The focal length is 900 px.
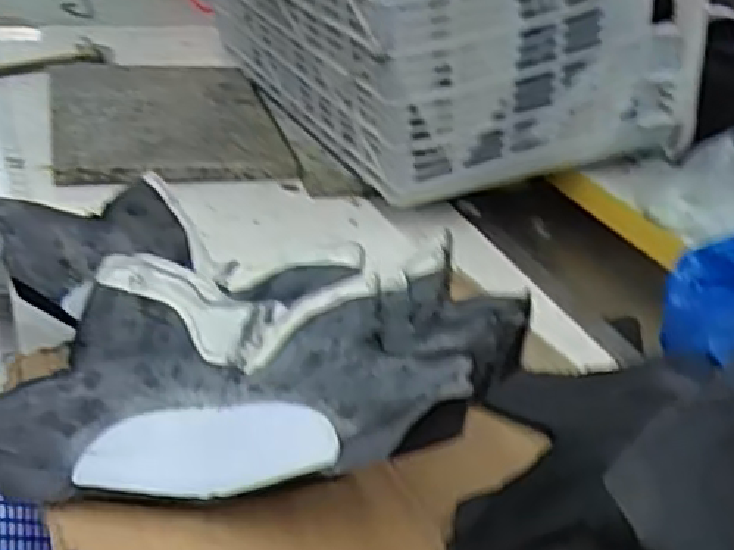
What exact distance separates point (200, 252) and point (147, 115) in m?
0.422

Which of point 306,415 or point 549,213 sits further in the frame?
point 549,213

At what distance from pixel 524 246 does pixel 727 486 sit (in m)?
0.691

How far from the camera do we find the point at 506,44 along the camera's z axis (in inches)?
36.52

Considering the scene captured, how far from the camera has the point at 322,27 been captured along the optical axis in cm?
102.9

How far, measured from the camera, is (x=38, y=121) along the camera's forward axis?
114.0cm

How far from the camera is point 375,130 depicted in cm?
99.7

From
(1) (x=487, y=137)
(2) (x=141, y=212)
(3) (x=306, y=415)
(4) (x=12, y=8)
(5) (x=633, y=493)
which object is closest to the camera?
(5) (x=633, y=493)

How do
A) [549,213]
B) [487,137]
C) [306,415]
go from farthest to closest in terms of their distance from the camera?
[549,213] → [487,137] → [306,415]

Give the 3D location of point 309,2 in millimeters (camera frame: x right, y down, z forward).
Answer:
(-66, -313, 1031)

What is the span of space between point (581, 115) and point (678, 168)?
0.464ft

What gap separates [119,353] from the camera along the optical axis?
2.199 feet

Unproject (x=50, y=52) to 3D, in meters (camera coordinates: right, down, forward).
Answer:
(-0.521, -0.367, 1.469)

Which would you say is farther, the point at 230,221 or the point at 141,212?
the point at 230,221

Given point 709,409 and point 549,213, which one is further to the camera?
point 549,213

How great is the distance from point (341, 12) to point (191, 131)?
0.296 metres

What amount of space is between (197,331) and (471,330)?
214 millimetres

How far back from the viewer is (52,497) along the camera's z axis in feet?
2.024

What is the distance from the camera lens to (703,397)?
535mm

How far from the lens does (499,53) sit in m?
0.929

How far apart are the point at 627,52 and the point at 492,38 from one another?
0.541 feet

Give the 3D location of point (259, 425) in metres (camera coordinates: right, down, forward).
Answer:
(-0.074, 0.104, 0.620)

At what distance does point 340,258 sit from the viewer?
0.810 metres
